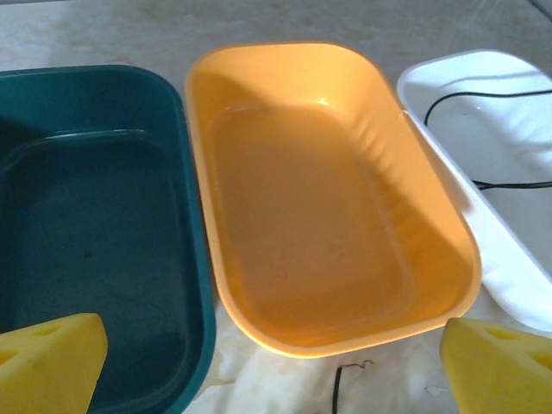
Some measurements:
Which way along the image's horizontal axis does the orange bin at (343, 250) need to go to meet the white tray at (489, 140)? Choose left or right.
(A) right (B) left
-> (A) right
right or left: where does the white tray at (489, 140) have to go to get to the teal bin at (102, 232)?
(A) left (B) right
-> (A) left
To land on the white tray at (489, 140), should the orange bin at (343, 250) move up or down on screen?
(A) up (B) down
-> (A) up
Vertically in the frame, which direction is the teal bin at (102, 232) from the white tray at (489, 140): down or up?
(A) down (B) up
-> (A) down
